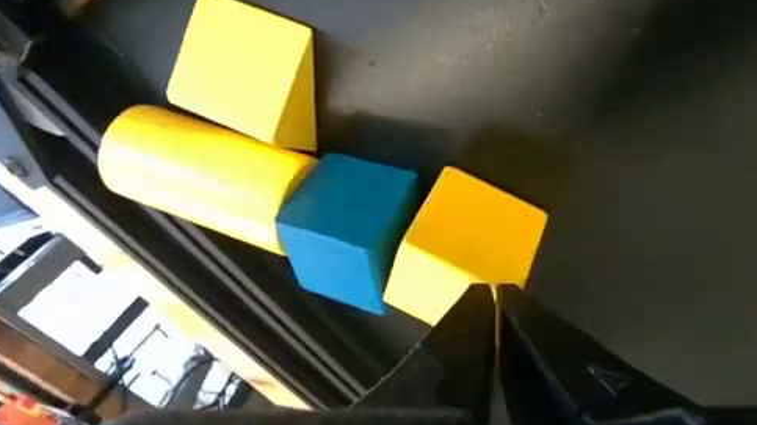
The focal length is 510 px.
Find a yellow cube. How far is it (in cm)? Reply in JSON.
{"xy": [472, 237], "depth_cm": 11.7}
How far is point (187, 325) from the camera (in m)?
0.328
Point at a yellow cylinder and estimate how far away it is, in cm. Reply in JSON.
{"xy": [193, 176], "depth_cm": 13.3}
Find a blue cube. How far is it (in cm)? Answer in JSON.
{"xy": [347, 228], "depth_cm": 12.4}
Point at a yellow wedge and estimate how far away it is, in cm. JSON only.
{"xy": [245, 66], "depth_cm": 11.7}
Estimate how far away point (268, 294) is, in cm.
19.9
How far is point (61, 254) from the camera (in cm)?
122.0
